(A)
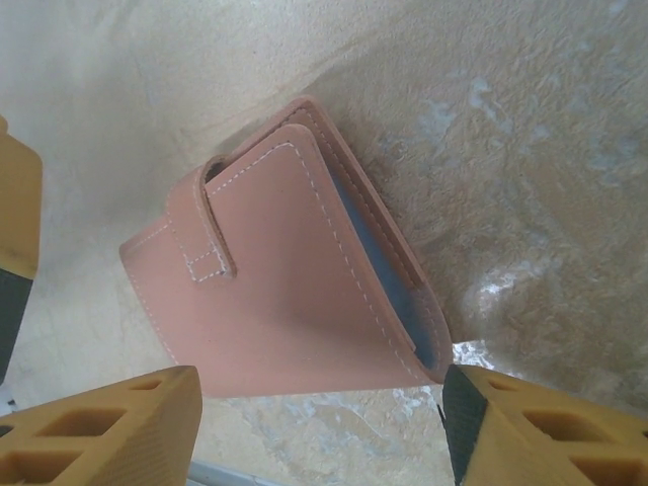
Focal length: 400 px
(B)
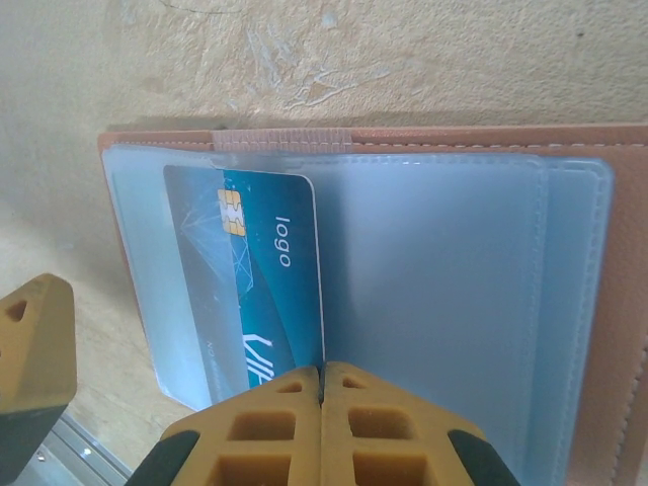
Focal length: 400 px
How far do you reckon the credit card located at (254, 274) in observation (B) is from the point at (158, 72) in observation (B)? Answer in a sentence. The distance separating the credit card located at (254, 274) in observation (B) and the point at (158, 72) in observation (B) is roughly 6.8 centimeters.
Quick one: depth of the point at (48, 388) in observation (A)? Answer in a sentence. The z-distance from the camera to the point at (48, 388) in observation (A) is 41.8 centimeters.
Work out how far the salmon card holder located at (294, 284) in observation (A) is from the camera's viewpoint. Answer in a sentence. The camera sees the salmon card holder located at (294, 284) in observation (A) at a depth of 9.8 centimeters.
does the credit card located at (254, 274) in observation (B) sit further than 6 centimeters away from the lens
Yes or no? yes
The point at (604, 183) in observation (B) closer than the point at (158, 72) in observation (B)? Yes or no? yes
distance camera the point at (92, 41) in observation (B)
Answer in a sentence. The distance between the lens and the point at (92, 41) in observation (B) is 12.9 centimeters.
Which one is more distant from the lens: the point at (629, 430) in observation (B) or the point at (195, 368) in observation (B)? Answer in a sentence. Comparing the point at (195, 368) in observation (B) and the point at (629, 430) in observation (B), the more distant object is the point at (195, 368) in observation (B).
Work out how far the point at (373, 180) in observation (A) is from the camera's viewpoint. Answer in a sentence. From where the picture was taken, the point at (373, 180) in observation (A) is about 10.8 centimeters away.
